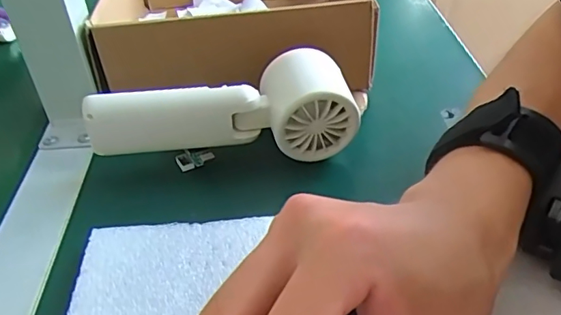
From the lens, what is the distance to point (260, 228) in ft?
0.908

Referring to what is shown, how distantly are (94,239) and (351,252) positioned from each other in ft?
0.576

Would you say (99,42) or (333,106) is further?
(99,42)

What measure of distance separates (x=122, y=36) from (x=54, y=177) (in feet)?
0.346

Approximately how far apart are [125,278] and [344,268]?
0.148 metres

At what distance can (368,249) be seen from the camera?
0.151m

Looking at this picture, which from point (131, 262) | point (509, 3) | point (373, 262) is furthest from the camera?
point (509, 3)

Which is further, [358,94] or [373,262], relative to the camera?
[358,94]

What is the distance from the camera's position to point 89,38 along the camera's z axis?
13.83 inches

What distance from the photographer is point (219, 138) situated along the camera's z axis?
1.079 feet

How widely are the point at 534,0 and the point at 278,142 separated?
0.620 meters

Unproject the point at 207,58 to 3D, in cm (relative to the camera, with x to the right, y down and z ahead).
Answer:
(-5.4, -7.3, 37.5)

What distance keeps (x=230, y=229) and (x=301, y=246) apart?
0.403ft

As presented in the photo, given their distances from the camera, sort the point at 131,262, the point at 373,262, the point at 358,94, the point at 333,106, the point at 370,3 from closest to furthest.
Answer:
the point at 373,262
the point at 131,262
the point at 333,106
the point at 370,3
the point at 358,94

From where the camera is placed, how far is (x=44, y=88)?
1.207 ft

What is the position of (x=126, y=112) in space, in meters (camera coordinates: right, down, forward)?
(-0.093, -0.027, 0.307)

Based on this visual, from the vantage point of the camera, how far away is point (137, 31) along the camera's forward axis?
34.7 cm

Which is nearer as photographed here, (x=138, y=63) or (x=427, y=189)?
(x=427, y=189)

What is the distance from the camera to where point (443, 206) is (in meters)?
0.200

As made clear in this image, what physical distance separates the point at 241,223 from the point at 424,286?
13.9 centimetres

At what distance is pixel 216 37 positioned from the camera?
35.7 centimetres

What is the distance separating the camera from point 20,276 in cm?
27.1

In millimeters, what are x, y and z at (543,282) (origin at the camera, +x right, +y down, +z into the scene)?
(125, 59, 243)
